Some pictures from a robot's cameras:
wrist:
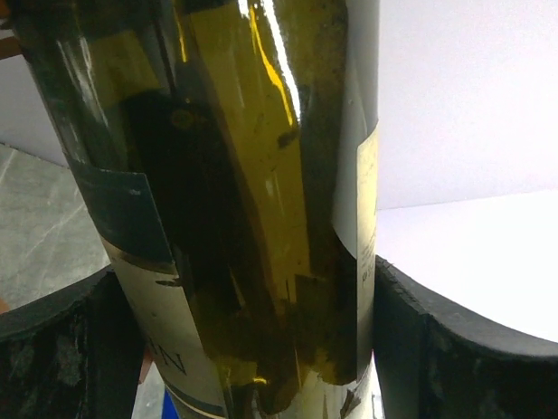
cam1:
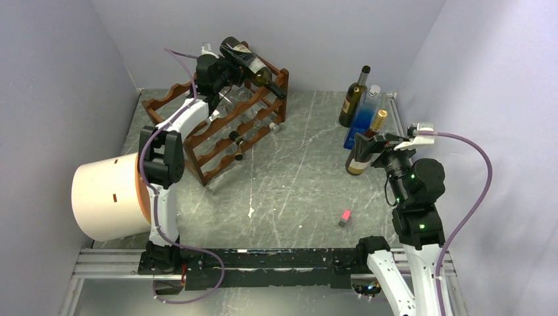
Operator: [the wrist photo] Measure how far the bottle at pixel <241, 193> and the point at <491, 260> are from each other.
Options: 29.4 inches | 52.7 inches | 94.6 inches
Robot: 29.4 inches
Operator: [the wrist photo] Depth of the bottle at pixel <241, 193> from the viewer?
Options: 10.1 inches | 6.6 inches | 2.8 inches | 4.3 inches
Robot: 2.8 inches
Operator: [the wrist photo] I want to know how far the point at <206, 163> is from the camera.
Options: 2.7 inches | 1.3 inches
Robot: 2.7 inches
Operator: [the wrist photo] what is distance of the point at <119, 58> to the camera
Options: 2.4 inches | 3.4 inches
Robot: 2.4 inches
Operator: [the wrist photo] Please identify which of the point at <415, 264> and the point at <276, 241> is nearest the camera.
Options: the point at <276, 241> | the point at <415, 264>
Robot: the point at <276, 241>
